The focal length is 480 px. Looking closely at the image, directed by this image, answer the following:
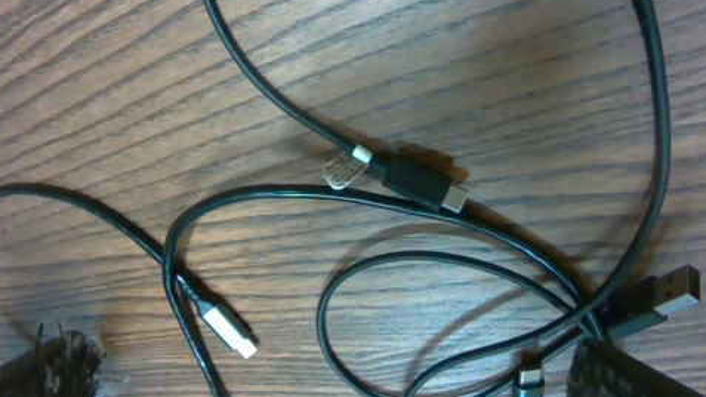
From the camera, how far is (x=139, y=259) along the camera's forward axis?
21.1 centimetres

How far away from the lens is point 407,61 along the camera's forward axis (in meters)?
0.152

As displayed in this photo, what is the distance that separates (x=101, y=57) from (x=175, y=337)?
0.129 m

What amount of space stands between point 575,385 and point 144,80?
0.166m

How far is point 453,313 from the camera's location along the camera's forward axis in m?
0.185

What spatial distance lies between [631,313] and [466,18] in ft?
0.358

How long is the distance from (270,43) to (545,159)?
9.8 cm

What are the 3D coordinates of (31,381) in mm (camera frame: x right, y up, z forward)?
(-50, -28, 73)

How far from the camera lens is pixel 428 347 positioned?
0.194 metres

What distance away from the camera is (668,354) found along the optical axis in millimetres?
172

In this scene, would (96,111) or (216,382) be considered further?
(216,382)

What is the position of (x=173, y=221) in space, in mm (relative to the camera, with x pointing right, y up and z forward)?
(-75, -9, 198)

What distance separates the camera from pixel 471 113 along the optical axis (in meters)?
0.154

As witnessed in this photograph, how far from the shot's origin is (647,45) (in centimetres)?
13.4

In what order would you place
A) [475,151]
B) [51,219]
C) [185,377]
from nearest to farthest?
[475,151]
[51,219]
[185,377]

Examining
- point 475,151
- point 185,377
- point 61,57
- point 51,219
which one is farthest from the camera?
point 185,377

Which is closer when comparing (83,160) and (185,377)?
(83,160)

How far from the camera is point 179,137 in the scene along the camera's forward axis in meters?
0.181

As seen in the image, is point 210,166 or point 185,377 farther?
point 185,377

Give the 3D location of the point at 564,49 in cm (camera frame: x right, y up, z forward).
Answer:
(6.2, 4.4, 14.1)

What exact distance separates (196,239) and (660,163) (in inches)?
6.66

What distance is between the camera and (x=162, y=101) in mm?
177

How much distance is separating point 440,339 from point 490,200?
0.063 meters
